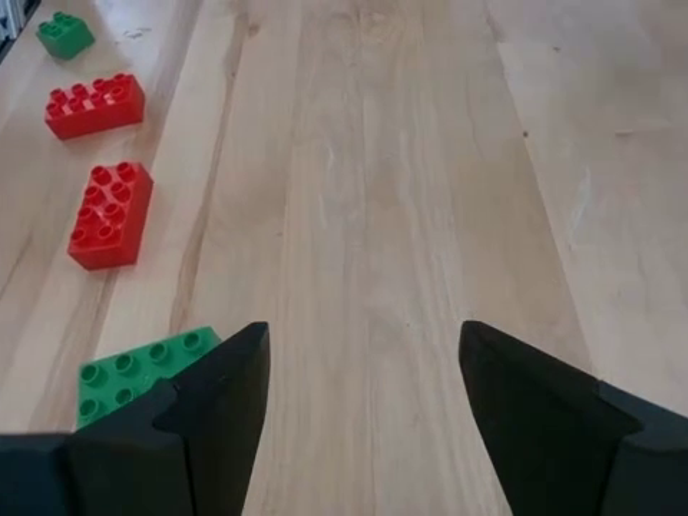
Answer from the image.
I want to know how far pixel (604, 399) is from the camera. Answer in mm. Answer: I'd say 69 mm.
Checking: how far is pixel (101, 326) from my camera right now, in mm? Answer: Roughly 235 mm from the viewpoint.
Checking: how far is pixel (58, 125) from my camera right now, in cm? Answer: 31 cm from the camera.
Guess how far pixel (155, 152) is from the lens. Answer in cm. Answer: Roughly 30 cm.
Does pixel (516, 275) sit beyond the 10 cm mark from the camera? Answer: yep
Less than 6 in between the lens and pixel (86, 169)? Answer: nope
